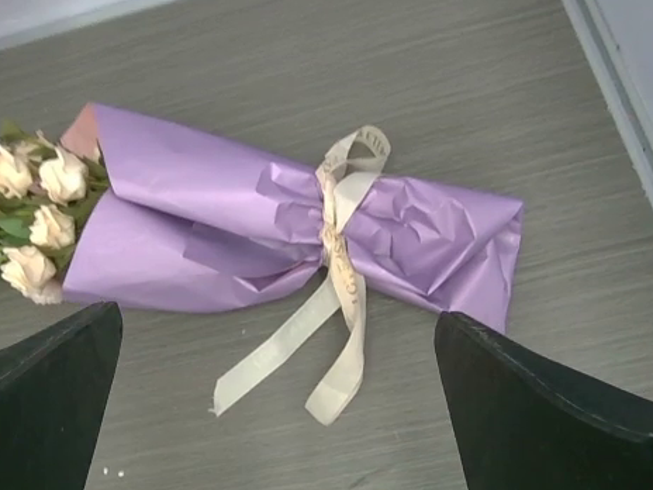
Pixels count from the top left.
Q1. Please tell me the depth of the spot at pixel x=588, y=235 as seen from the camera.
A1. about 49.3 cm

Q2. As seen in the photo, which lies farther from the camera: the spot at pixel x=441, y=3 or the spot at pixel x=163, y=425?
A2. the spot at pixel x=441, y=3

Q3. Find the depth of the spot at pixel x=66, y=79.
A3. about 62.1 cm

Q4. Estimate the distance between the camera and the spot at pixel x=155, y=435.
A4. about 47.3 cm

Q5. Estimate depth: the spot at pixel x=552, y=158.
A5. about 52.1 cm

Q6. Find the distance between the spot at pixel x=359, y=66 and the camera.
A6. about 58.0 cm

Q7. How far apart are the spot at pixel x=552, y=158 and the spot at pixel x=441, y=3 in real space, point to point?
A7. about 21.0 cm

